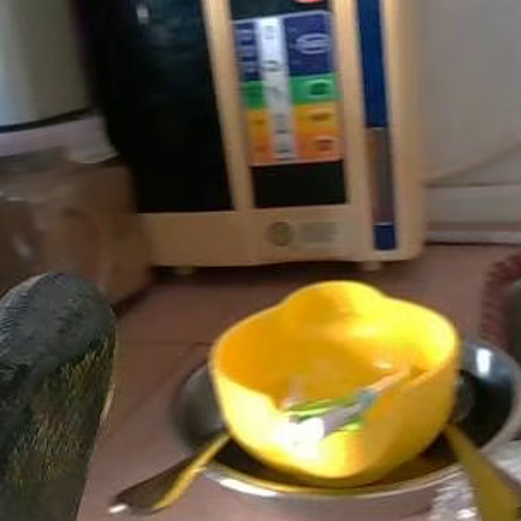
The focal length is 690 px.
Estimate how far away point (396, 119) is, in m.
0.477
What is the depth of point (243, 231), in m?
0.526
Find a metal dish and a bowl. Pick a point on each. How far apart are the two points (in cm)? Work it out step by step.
Metal dish: at (492, 394), depth ≈ 32.1 cm
Bowl: at (336, 339), depth ≈ 36.2 cm
Offset across the image ≈ 7.4 cm
Depth offset = 36.2 − 32.1 = 4.1 cm
Straight-line distance = √(offset across the image² + depth offset²) = √(7.4² + 4.1²) = 8.5 cm
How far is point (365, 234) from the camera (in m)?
0.508
